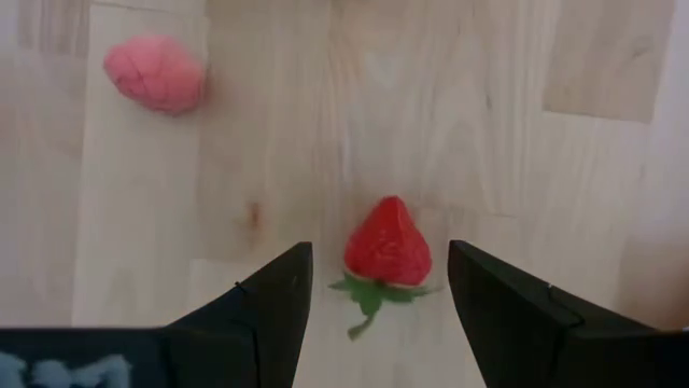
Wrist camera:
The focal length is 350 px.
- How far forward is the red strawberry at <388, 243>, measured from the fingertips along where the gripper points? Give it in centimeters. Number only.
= 1
